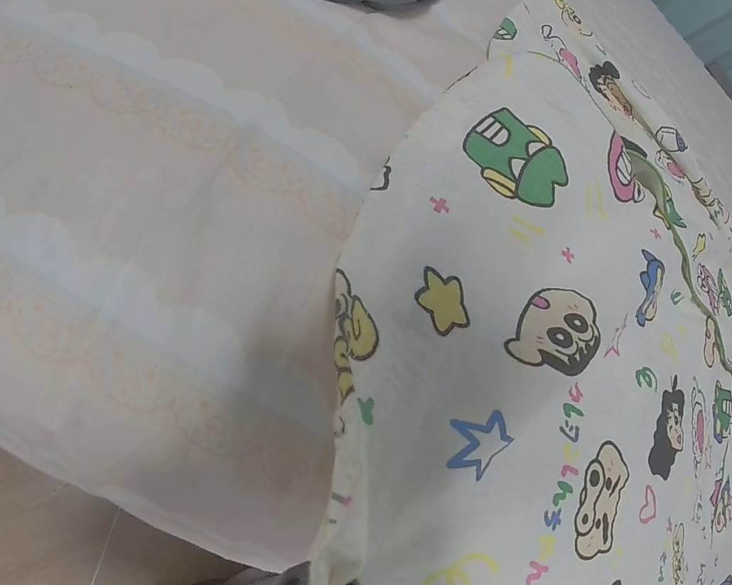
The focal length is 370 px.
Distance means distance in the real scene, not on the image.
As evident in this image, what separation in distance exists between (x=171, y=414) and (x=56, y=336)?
0.041 metres

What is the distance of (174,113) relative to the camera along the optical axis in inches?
4.42

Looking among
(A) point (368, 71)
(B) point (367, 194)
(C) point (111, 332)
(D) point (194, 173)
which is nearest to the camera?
(C) point (111, 332)

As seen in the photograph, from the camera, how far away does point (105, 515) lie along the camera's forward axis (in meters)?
0.354

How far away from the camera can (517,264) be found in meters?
0.142

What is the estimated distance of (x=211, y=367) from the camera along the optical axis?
0.097m

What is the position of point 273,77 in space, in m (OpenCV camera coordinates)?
(-0.032, -0.084, 0.133)

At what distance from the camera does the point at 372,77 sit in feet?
0.507

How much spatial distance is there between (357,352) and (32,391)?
9.9 cm

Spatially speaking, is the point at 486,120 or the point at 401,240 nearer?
the point at 401,240

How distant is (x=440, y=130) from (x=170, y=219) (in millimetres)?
112

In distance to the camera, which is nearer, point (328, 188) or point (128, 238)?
point (128, 238)

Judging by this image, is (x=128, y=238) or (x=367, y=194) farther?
(x=367, y=194)

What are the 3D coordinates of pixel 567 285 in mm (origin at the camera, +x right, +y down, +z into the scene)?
(86, -6, 151)

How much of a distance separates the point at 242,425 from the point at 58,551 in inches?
20.44

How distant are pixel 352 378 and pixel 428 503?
47 mm

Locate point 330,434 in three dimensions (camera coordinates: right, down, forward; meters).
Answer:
(-0.010, 0.042, 0.105)

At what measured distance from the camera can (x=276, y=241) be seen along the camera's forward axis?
4.49 inches

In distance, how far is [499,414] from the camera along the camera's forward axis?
0.402ft

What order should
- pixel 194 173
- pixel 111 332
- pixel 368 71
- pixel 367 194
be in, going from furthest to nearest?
pixel 368 71 → pixel 367 194 → pixel 194 173 → pixel 111 332

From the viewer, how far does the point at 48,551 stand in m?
0.297

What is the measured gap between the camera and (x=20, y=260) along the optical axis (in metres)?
0.081

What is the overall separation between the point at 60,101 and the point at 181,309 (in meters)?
0.089
